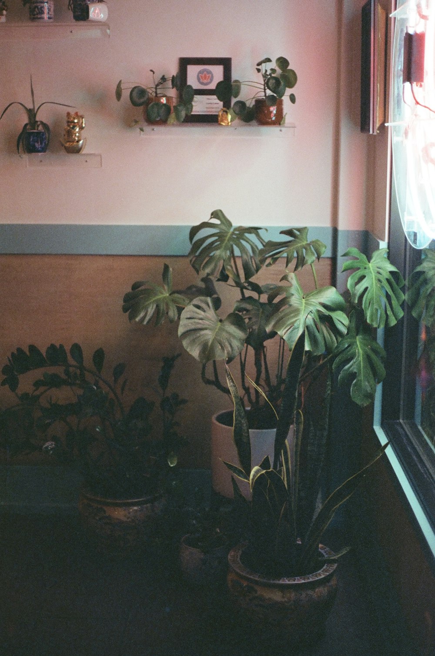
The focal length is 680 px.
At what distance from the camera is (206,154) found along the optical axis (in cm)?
309

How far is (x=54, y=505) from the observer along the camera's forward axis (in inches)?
131

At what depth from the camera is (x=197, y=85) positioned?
301 cm

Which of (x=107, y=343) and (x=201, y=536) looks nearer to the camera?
(x=201, y=536)

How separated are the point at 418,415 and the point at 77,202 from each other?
178cm

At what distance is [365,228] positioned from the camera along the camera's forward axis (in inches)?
121

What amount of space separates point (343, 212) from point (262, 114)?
0.56 meters

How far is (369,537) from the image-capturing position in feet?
9.00

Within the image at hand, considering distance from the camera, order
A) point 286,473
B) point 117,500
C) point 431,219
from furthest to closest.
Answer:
point 117,500 > point 286,473 > point 431,219

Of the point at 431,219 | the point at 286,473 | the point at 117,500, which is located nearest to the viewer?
the point at 431,219

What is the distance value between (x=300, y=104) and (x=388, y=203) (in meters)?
0.67

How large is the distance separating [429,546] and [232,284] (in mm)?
1633

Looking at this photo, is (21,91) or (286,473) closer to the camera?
(286,473)

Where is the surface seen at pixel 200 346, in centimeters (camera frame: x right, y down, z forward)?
(-6, 6, 225)

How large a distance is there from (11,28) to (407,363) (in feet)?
7.22

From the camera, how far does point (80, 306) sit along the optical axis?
10.6 feet

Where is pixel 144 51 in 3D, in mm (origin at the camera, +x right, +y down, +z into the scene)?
(-324, -1226, 3021)

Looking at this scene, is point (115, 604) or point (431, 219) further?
point (115, 604)

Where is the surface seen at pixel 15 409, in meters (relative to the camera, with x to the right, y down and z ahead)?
(-0.91, 0.37, 3.07)

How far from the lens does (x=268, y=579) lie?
7.21ft

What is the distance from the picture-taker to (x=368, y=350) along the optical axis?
239cm

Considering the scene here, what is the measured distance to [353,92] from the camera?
2977 mm

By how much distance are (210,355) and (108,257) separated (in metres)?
1.17
